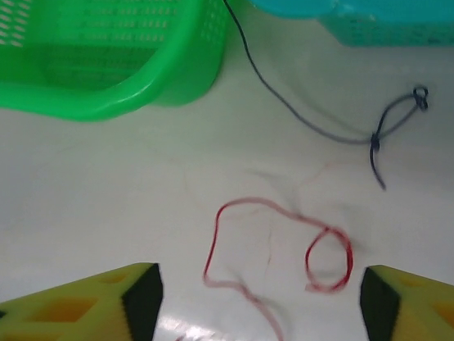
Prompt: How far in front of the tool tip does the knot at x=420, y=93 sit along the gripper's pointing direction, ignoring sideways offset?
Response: 13.2 centimeters

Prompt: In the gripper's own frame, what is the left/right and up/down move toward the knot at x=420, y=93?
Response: 10.1 centimeters right; 2.2 centimeters up

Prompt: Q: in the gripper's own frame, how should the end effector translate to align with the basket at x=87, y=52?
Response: 15.5 centimeters left; 3.4 centimeters up

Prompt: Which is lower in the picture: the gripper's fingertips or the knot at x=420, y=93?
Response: the gripper's fingertips

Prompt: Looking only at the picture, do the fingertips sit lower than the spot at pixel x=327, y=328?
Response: no

